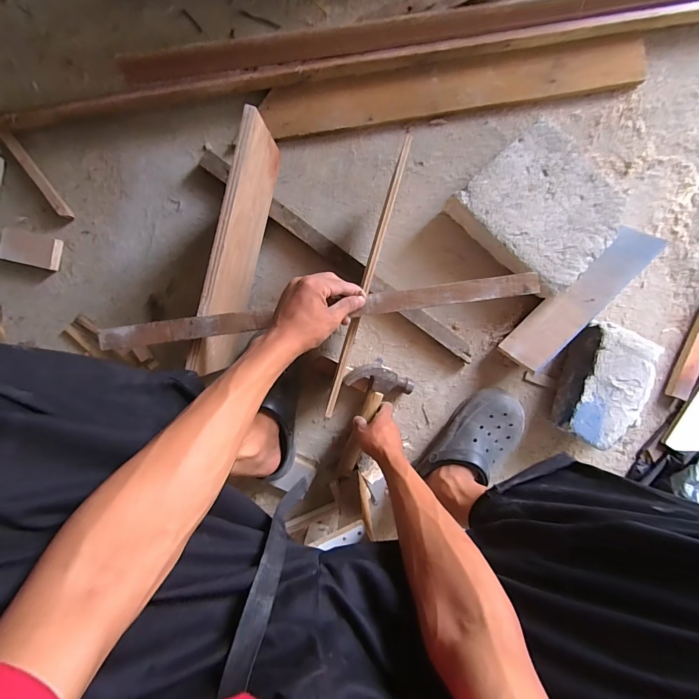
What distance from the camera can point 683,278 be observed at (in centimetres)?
67.3

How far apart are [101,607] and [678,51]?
1.105 metres

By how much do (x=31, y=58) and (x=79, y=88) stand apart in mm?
89

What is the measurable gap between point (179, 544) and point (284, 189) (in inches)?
23.17

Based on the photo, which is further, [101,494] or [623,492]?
[623,492]

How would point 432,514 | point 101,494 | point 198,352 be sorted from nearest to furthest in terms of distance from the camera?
point 101,494, point 432,514, point 198,352

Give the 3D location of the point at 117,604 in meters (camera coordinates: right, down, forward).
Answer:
(-0.147, 0.162, 0.225)

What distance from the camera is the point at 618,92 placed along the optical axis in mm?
643

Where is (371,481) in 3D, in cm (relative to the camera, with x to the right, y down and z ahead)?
(4.2, 25.4, 68.2)

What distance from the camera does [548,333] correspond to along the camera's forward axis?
0.621 m

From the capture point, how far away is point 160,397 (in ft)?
1.449

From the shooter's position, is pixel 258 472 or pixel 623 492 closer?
pixel 623 492

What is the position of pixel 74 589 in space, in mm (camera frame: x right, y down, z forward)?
(-167, 146, 215)

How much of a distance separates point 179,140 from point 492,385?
0.739 meters

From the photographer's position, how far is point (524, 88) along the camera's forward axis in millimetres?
631

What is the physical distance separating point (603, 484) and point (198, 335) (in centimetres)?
55.2

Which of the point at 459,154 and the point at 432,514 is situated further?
the point at 459,154

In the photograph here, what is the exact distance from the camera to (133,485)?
10.20 inches

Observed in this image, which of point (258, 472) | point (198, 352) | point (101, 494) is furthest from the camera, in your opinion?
point (258, 472)

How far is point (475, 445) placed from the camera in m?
0.608

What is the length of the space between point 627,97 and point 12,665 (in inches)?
40.19

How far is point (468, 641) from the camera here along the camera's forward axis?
0.282 meters

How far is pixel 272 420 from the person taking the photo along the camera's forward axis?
1.903ft
